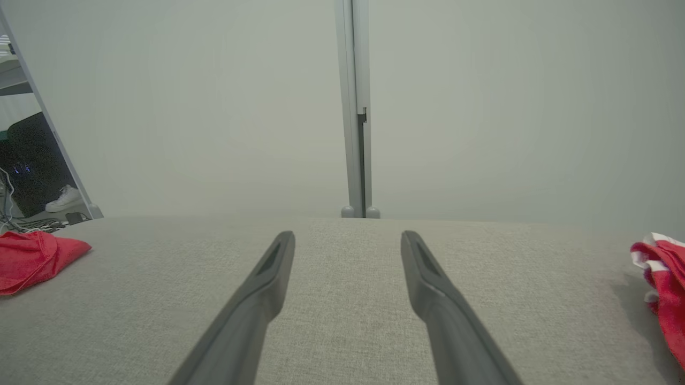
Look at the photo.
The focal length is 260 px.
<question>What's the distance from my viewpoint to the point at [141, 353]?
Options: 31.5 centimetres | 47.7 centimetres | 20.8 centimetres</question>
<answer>20.8 centimetres</answer>
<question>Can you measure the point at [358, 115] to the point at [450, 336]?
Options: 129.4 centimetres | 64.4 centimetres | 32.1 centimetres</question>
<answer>64.4 centimetres</answer>
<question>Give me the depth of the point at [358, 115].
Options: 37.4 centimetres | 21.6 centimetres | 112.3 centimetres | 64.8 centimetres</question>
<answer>64.8 centimetres</answer>
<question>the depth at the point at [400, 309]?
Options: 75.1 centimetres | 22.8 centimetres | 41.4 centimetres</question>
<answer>22.8 centimetres</answer>
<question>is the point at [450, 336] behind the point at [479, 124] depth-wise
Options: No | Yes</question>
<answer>No</answer>
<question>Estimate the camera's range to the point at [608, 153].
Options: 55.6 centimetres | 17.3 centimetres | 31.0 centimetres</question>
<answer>55.6 centimetres</answer>
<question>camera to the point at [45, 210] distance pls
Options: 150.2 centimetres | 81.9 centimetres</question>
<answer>150.2 centimetres</answer>
